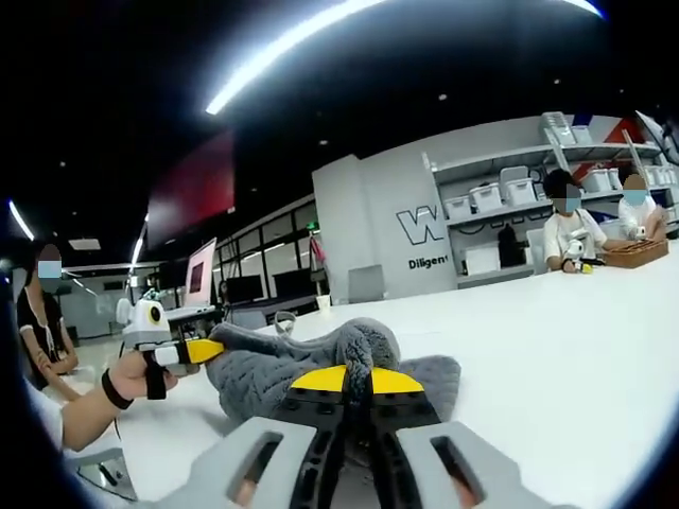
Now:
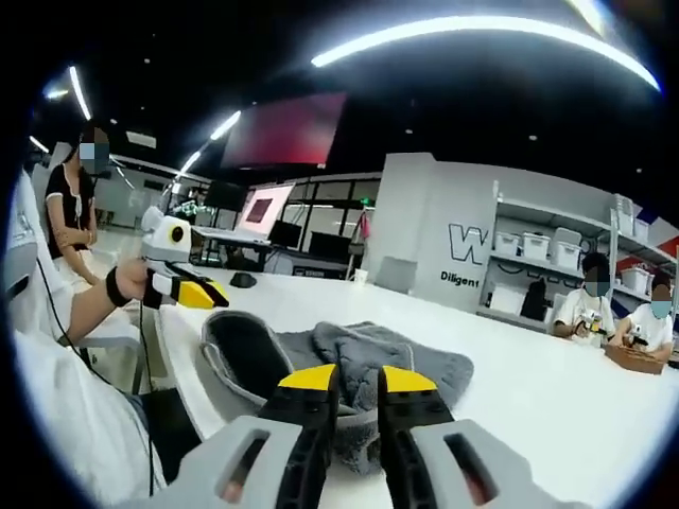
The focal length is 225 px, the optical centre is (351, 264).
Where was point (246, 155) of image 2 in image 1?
[168, 226]
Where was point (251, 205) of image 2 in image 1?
[190, 275]
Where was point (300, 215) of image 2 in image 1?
[257, 264]
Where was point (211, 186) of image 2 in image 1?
[161, 268]
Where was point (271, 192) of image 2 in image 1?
[200, 255]
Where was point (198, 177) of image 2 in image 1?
[150, 263]
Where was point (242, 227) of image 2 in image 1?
[188, 300]
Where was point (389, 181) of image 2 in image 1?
[324, 198]
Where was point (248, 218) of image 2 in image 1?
[191, 290]
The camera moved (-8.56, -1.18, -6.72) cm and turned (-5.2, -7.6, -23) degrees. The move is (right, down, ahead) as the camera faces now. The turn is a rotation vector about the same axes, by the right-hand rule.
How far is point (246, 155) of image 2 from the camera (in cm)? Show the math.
Same point in image 1: (168, 226)
Lens distortion: too large to triangulate
Depth: about 82.1 cm
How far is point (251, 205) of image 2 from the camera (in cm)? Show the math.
Same point in image 1: (190, 275)
Lens distortion: too large to triangulate
Depth: about 95.0 cm
